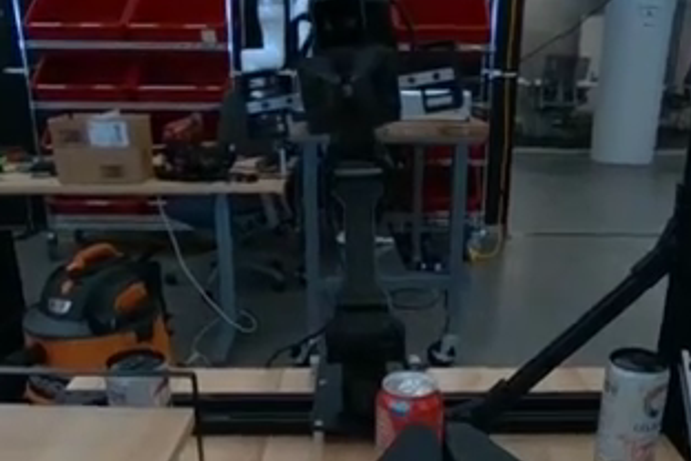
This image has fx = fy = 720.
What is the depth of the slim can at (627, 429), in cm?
64.8
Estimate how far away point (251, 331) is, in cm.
321.1
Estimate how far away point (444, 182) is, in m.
3.67
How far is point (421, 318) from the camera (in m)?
3.40
